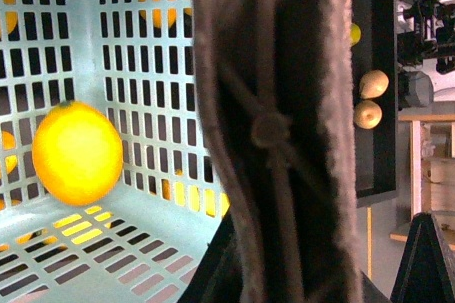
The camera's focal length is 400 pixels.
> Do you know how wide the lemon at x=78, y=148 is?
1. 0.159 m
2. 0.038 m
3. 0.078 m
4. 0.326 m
3.
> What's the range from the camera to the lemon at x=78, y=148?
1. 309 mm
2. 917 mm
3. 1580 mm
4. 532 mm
1.
